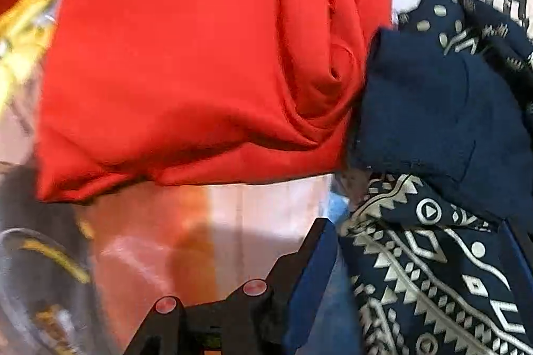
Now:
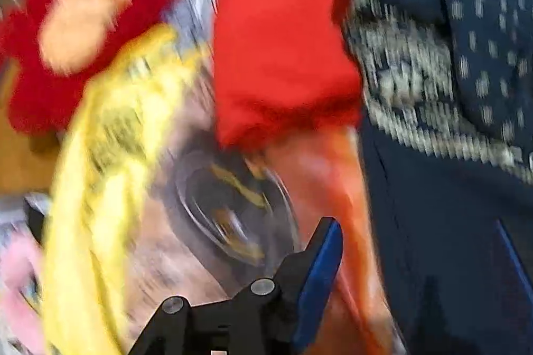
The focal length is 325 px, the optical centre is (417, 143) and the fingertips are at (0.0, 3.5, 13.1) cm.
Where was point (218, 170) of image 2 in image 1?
[38, 240]
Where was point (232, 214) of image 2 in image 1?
[61, 310]
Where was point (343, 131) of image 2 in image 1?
[202, 190]
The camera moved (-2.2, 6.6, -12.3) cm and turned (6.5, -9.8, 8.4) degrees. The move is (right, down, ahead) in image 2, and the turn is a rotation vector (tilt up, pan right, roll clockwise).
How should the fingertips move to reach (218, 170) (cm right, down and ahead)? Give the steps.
Same point in image 1: (38, 240)
Lens distortion: too large to triangulate
Estimated depth ≈ 21.3 cm
Right of the camera ≈ -15.1 cm
Down from the camera ≈ 2.0 cm
From the fingertips = (right, down, depth) - fingertips = (-15.1, 2.0, 21.3) - (0.0, 3.5, 13.1) = (-15.1, -1.5, 8.2) cm
If I closed now, would that point be between the fingertips? no
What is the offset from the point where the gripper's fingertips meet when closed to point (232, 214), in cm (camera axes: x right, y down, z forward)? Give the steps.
Same point in image 1: (61, 310)
Lens distortion: too large to triangulate
Estimated depth ≈ 20.3 cm
Right of the camera ≈ -13.4 cm
Down from the camera ≈ 5.1 cm
From the fingertips = (right, down, depth) - fingertips = (-13.4, 5.1, 20.3) - (0.0, 3.5, 13.1) = (-13.4, 1.6, 7.2) cm
If I closed now, would that point be between the fingertips? no
